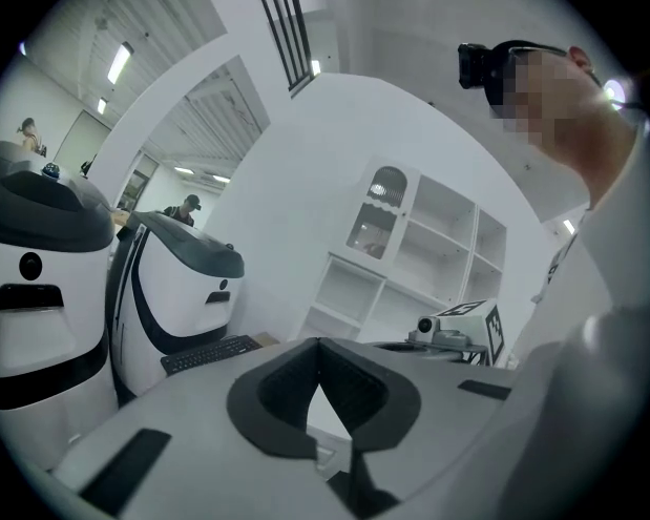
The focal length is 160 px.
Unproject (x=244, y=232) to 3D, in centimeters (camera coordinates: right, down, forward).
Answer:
(-59.9, -20.4, 109.0)

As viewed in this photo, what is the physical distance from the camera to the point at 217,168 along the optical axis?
305.5cm

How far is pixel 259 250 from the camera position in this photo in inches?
41.19

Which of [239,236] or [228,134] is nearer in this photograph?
[239,236]

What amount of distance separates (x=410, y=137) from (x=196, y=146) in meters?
4.219

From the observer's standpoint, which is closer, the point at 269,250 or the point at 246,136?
the point at 269,250

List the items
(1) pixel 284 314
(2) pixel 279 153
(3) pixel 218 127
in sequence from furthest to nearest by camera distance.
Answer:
(3) pixel 218 127 → (2) pixel 279 153 → (1) pixel 284 314

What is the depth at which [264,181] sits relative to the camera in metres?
1.154

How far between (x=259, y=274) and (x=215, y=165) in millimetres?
3693

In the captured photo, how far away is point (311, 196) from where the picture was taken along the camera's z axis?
1069mm

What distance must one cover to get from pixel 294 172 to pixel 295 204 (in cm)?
29.1

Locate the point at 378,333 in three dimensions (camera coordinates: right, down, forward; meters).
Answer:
(0.314, 0.429, 0.856)

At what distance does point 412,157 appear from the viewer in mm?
1058

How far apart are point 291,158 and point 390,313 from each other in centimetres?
136.1

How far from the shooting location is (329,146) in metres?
1.140

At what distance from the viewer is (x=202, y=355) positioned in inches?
16.23

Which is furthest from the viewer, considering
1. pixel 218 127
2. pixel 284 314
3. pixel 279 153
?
pixel 218 127

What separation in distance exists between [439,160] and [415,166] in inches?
10.89

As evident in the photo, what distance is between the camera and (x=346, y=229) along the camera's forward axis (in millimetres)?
737

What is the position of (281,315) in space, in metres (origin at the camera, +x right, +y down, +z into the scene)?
(-0.271, 0.353, 0.951)

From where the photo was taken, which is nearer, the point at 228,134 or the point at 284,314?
the point at 284,314

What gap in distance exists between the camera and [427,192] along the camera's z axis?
33.61 inches

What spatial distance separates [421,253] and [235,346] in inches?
43.89
